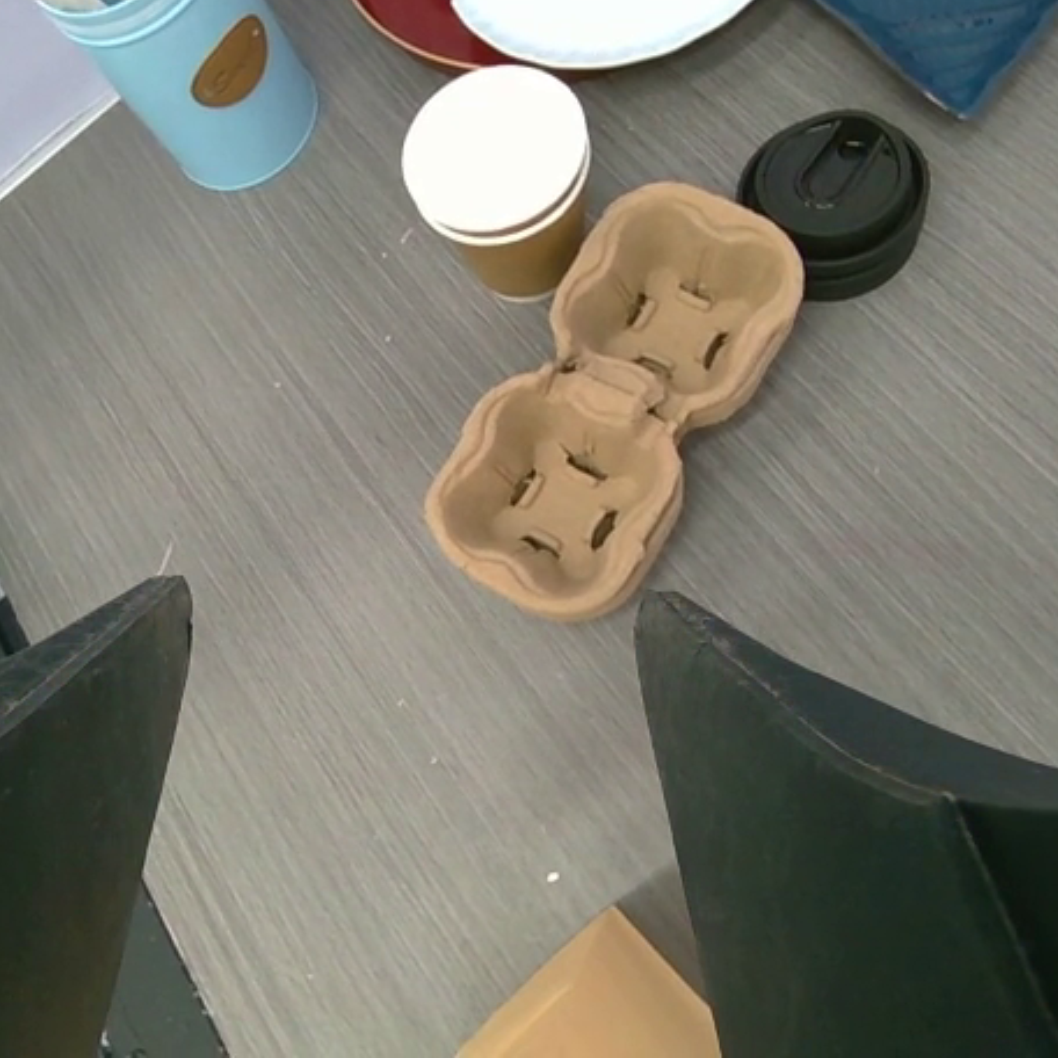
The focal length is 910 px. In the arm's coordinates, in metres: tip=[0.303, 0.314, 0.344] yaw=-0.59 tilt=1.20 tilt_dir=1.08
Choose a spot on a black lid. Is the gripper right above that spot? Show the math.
Black lid: pixel (843, 177)
Going straight down, the gripper lands at: (591, 731)
Gap right in the picture ≈ 0.141 m
Gap up in the picture ≈ 0.256 m
Picture right, in the arm's axes = (cos(yaw), sin(yaw)) = (cos(-0.59), sin(-0.59)) = (0.831, -0.556)
Picture up, in the arm's axes = (-sin(yaw), cos(yaw)) = (0.556, 0.831)
Move = gap right × picture right + gap up × picture up = 0.141 × (0.831, -0.556) + 0.256 × (0.556, 0.831) = (0.260, 0.134) m
Target = tip + move = (0.303, 0.314) + (0.260, 0.134) = (0.563, 0.448) m
Distance to move = √(0.260² + 0.134²) = 0.292 m
Lined up (within 0.02 m)? 0.292 ≥ 0.02, so no
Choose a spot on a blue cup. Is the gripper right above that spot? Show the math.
Blue cup: pixel (193, 49)
Going straight down, the gripper lands at: (591, 731)
Gap right in the picture ≈ -0.183 m
Gap up in the picture ≈ 0.352 m
Picture right, in the arm's axes = (cos(yaw), sin(yaw)) = (cos(-0.59), sin(-0.59)) = (0.831, -0.556)
Picture up, in the arm's axes = (-sin(yaw), cos(yaw)) = (0.556, 0.831)
Move = gap right × picture right + gap up × picture up = -0.183 × (0.831, -0.556) + 0.352 × (0.556, 0.831) = (0.044, 0.394) m
Target = tip + move = (0.303, 0.314) + (0.044, 0.394) = (0.347, 0.708) m
Distance to move = √(0.044² + 0.394²) = 0.396 m
Lined up (within 0.02 m)? 0.396 ≥ 0.02, so no
